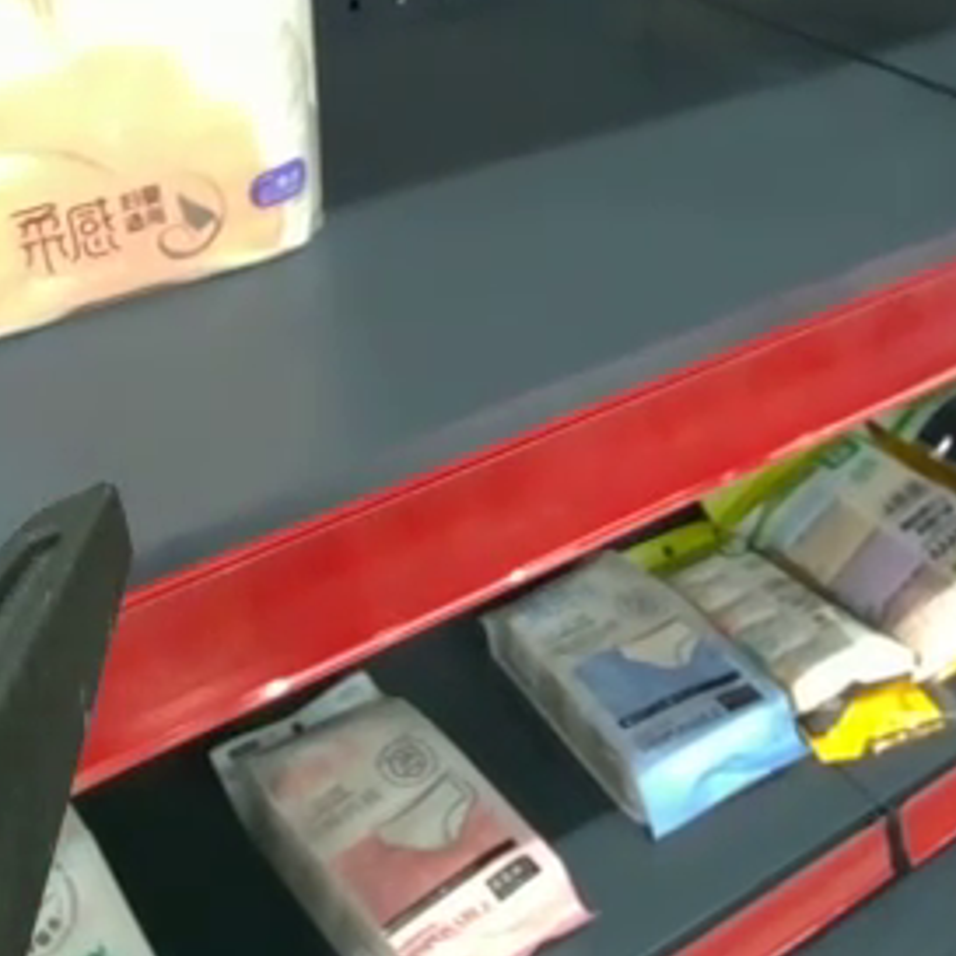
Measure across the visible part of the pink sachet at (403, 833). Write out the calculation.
Actual size ~ 12.7 cm
Edges: (305, 905), (481, 777)
Size in the image = sqrt((481 - 305)**2 + (905 - 777)**2) = 218 px
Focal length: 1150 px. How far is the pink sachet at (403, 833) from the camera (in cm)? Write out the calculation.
Depth = focal length * actual size / size in the image = 1150 * 12.7 / 218 = 67.0 cm
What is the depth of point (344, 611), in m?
0.314
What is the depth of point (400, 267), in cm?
38.7
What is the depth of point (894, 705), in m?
0.768
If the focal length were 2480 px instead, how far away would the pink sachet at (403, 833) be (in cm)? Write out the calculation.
Depth = focal length * actual size / size in the image = 2480 * 12.7 / 218 = 144.5 cm
